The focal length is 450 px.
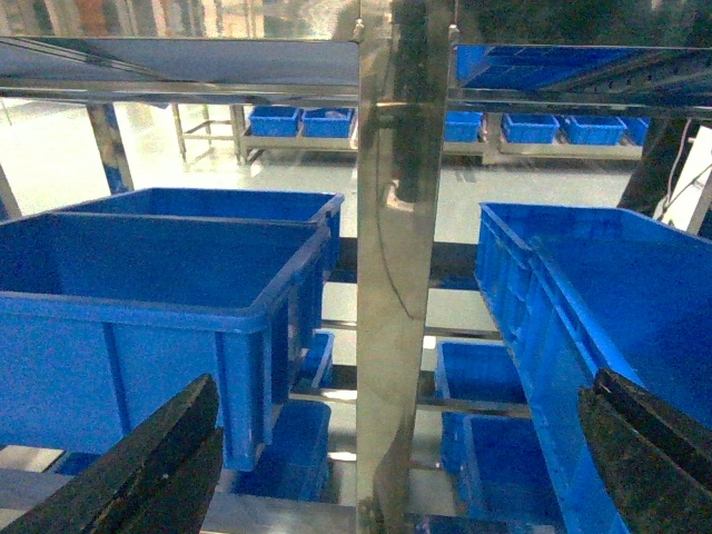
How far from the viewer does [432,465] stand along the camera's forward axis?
115.5 centimetres

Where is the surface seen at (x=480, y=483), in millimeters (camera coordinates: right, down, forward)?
(202, 364, 794)

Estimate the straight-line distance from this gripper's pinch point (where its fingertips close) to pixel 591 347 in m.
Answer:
0.320

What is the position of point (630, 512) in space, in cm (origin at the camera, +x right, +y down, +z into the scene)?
(5.0, 4.5, 8.5)

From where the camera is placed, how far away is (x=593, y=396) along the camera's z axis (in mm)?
97

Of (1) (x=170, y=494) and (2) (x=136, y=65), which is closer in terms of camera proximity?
(1) (x=170, y=494)

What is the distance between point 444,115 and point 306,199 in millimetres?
828

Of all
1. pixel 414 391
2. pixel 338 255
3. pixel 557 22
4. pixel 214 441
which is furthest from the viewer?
pixel 338 255

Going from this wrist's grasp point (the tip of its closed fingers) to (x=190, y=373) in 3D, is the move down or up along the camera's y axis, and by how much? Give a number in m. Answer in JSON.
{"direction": "down", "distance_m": 0.061}

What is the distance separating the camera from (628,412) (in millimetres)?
85

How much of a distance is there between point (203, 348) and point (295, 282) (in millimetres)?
124

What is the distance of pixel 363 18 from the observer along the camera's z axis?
18.4cm

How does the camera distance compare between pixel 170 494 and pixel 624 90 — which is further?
pixel 624 90

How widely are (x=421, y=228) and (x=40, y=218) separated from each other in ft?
2.403

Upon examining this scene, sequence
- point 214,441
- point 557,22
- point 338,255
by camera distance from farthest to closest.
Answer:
point 338,255 > point 557,22 > point 214,441

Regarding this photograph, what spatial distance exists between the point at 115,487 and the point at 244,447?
38.5cm

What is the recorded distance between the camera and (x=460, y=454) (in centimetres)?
96.1

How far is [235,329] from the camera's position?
14.19 inches

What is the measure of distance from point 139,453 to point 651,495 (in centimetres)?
8.8

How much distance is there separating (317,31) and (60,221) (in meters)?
0.712

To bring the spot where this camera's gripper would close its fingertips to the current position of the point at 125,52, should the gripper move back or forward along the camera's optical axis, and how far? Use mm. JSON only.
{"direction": "forward", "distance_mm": 192}

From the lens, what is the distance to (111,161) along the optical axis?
3.256ft

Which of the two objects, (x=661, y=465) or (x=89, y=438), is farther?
(x=89, y=438)

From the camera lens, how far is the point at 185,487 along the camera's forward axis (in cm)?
8.6

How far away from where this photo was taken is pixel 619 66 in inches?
16.23

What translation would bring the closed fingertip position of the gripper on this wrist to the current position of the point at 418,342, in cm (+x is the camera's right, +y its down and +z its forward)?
(2.1, 1.3, 15.4)

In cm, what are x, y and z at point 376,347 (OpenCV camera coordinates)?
(0.6, 4.0, 25.9)
